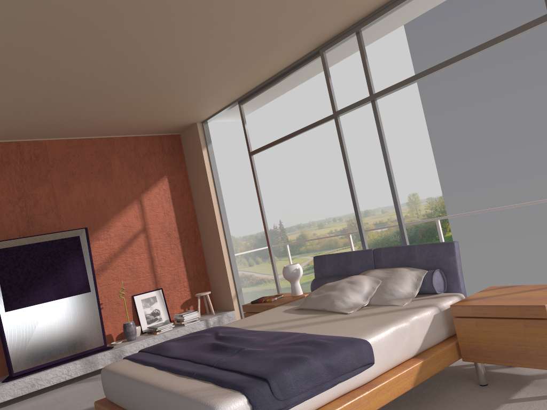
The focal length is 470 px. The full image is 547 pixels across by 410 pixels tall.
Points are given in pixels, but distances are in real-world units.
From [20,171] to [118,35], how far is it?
3.15 metres

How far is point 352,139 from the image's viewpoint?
2404 cm

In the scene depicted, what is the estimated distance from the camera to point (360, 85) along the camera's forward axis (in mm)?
24160

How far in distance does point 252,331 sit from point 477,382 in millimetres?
1630

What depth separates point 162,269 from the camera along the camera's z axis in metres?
7.07

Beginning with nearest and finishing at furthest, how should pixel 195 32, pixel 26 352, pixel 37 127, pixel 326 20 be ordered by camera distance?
1. pixel 195 32
2. pixel 326 20
3. pixel 26 352
4. pixel 37 127

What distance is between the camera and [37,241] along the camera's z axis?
5778 millimetres

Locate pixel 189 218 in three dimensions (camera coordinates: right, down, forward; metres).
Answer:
(-1.33, 0.21, 7.49)

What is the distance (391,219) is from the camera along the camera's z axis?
78.0 ft

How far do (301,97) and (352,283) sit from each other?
21.2 meters

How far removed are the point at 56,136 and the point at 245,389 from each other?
208 inches

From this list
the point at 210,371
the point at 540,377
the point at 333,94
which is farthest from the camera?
the point at 333,94

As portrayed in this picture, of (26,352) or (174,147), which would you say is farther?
(174,147)

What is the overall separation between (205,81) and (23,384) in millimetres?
3968

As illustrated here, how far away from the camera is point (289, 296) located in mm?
5232

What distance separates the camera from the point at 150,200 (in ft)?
23.5

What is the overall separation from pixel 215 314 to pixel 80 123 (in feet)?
10.7

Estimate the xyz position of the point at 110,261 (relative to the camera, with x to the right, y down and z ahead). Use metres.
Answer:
(-2.29, 0.79, 6.64)

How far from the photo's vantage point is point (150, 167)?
7239 mm

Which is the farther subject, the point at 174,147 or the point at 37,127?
the point at 174,147

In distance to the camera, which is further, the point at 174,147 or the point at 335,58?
the point at 174,147

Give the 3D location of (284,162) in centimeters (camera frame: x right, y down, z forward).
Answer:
(58, -219, 2413)

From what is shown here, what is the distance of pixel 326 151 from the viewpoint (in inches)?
947
